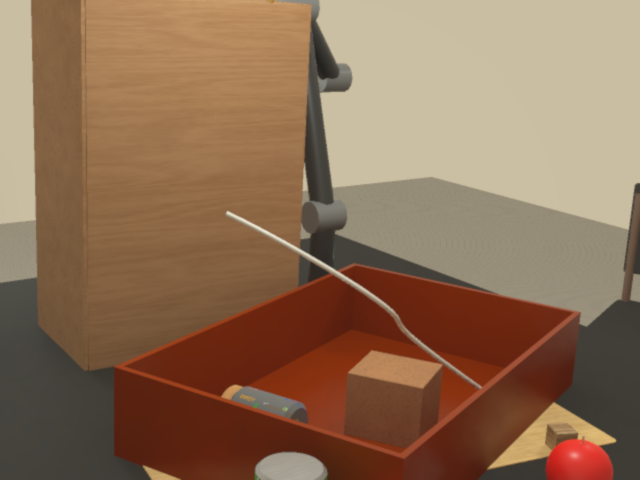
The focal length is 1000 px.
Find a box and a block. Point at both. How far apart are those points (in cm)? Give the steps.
Box: pixel (392, 399), depth ≈ 130.9 cm
Block: pixel (559, 434), depth ≈ 132.0 cm
Gap in the image plane ≈ 22.6 cm
Depth gap = 132.0 - 130.9 = 1.1 cm
Distance = sqrt(gap in the image plane^2 + depth gap^2) = sqrt(22.6^2 + 1.1^2) = 22.6 cm
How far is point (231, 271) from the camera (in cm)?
161.9
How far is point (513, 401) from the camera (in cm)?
132.3
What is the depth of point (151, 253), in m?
1.53
